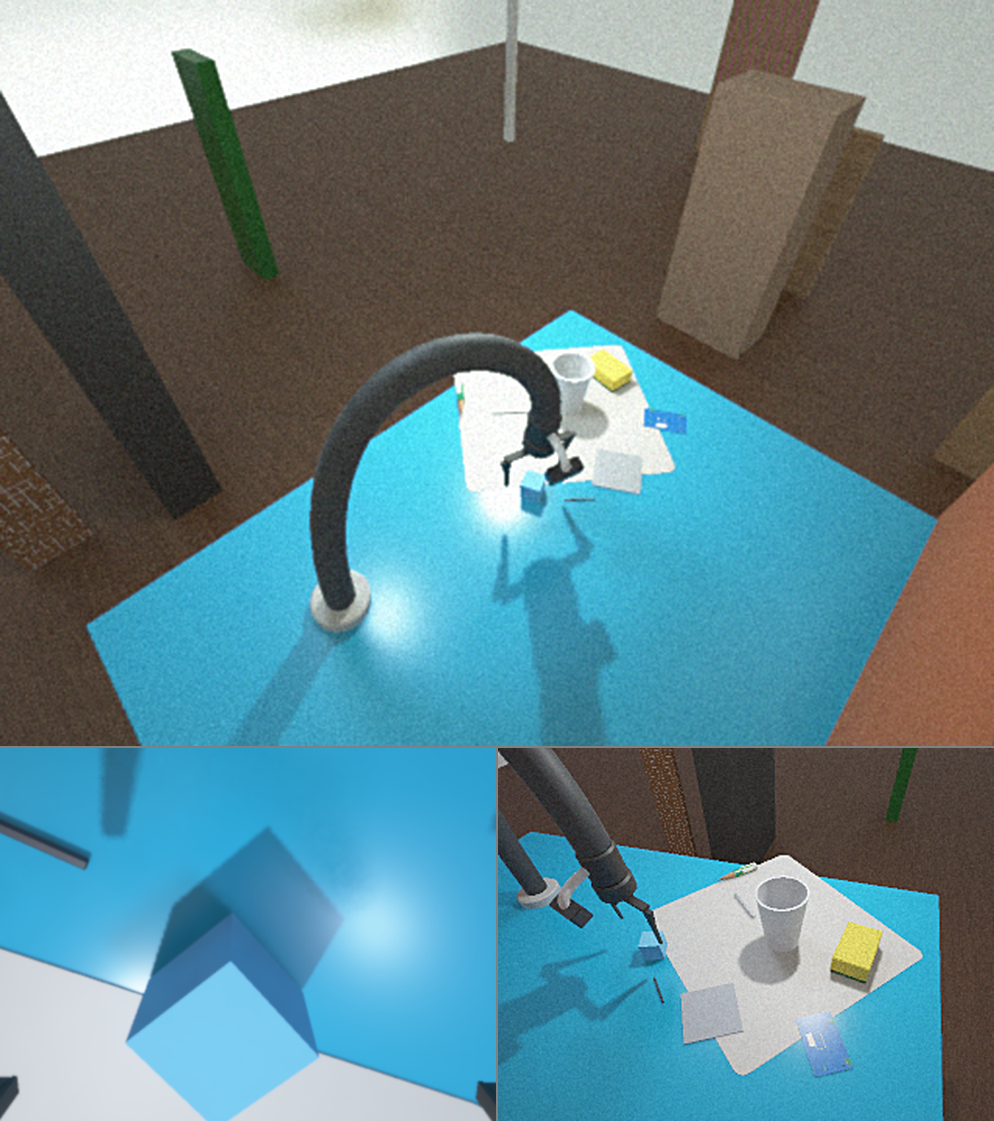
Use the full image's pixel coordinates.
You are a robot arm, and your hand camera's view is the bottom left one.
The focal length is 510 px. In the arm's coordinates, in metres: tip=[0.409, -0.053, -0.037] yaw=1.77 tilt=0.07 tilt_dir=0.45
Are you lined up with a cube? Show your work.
Cube: pixel (224, 1024)
Going straight down, the gripper lands at: (244, 1025)
Error right in the image ≈ -0.005 m
Error up in the image ≈ 0.001 m
Image right, in the arm's axes = (cos(yaw), sin(yaw)) = (cos(1.77), sin(1.77)) = (-0.198, 0.980)
Image up, in the arm's axes = (-sin(yaw), cos(yaw)) = (-0.980, -0.198)
Move = error right × image right + error up × image up = -0.005 × (-0.198, 0.980) + 0.001 × (-0.980, -0.198) = (0.000, -0.005) m
New position = tip + move = (0.409, -0.053) + (0.000, -0.005) = (0.409, -0.058) m
Length of the move = √(0.000² + (-0.005)²) = 0.005 m
Lined up (within 0.02 m)? 0.005 < 0.02, so yes
